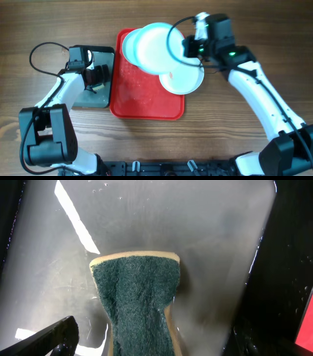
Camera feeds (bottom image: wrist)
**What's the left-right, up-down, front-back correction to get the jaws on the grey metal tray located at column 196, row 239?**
Right: 1.2 inches, up: 1.6 inches, forward: 1.7 inches.

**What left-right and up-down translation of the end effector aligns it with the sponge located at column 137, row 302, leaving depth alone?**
Left: 0.4 inches, up: 0.6 inches.

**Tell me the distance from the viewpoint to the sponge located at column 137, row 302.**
3.5 inches.

